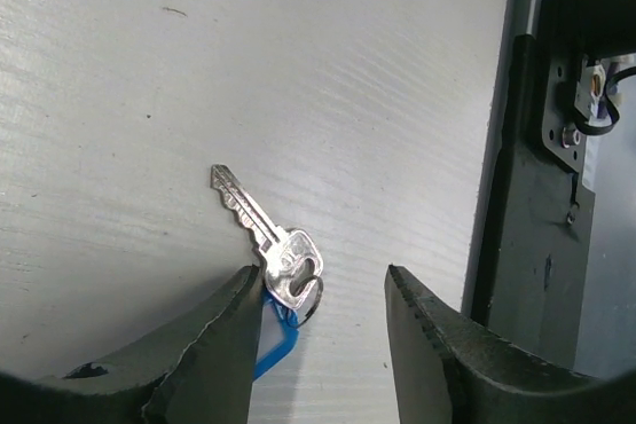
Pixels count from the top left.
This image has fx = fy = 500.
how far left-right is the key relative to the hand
left: 13 millimetres

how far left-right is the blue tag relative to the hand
left: 15 millimetres

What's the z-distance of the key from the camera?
158 millimetres

